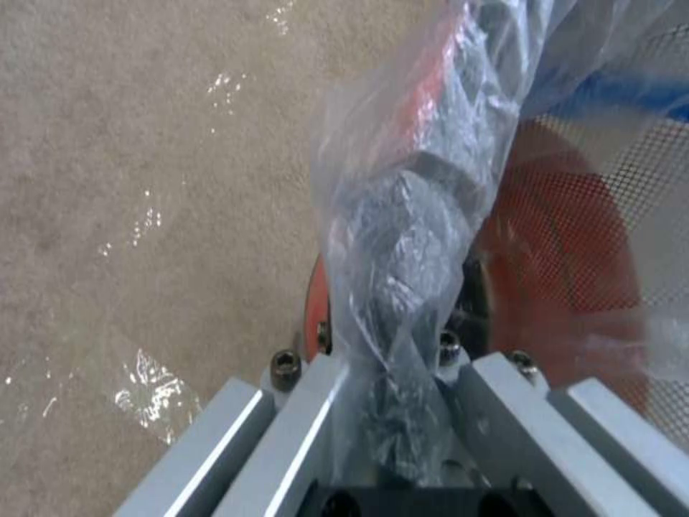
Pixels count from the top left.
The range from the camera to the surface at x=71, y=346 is 32.5 centimetres.
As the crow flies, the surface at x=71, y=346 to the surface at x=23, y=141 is 16.7 centimetres.
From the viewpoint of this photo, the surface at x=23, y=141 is 35.1 centimetres away.
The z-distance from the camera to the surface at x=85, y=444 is 31.5 centimetres.
